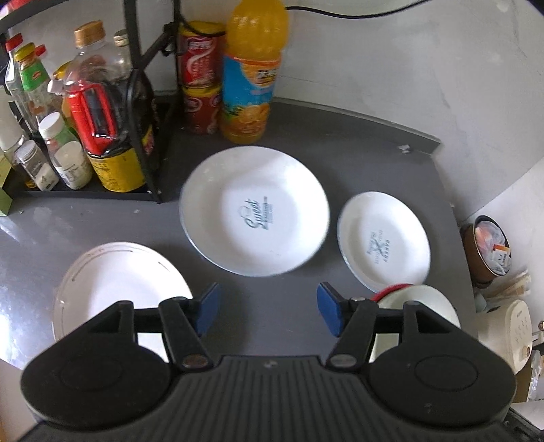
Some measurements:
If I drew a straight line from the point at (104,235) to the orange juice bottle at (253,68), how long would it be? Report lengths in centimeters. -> 30.7cm.
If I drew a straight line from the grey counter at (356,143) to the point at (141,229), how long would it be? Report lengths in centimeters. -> 42.6cm.
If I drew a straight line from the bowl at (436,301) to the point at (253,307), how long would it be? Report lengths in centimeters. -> 22.9cm.
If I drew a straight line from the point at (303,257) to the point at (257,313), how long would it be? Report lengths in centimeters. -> 9.0cm.
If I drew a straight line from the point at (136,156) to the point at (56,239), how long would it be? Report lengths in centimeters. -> 20.7cm.
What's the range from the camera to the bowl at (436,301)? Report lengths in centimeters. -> 24.7cm.
